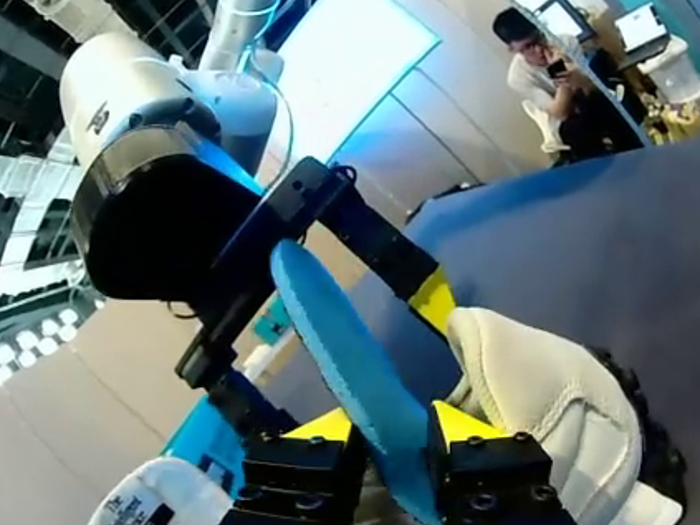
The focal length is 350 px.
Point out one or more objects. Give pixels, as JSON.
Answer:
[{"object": "blue insole", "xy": [326, 322]}]

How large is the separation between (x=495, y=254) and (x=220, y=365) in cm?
34.2

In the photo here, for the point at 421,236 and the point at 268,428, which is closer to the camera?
the point at 268,428

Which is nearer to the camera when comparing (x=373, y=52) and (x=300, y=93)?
(x=373, y=52)

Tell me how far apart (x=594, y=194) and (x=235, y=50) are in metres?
0.575

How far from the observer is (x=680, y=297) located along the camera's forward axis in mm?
135

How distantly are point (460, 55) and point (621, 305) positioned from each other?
2140 mm

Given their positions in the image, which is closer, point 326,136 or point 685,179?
point 685,179

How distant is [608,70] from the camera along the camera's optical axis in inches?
56.79

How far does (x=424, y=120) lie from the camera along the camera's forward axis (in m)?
1.906

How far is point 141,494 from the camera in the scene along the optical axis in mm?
105

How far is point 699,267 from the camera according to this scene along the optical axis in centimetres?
13.1

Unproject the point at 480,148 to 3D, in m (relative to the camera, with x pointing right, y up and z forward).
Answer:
(0.757, 0.684, 1.892)

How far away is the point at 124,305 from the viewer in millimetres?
2295

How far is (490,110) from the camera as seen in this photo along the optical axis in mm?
1820

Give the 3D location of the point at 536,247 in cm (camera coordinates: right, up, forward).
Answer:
(19.3, 1.6, 32.6)

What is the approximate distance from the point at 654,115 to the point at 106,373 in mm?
4067

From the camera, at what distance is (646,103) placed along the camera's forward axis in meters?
1.516
